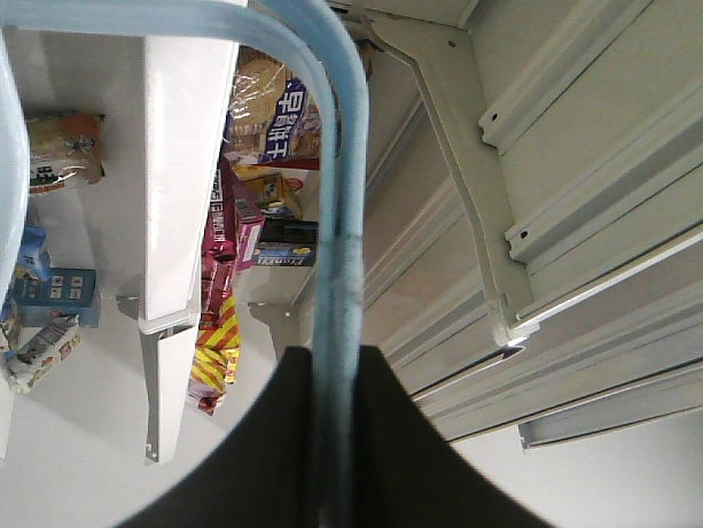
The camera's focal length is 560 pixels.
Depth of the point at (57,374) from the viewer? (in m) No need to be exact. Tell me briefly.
Maybe 1.32 m.
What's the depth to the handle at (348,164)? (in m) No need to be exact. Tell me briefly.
0.10 m.
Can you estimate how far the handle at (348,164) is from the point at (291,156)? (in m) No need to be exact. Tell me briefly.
I get 0.60 m.
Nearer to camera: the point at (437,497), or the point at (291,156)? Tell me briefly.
Should be the point at (437,497).
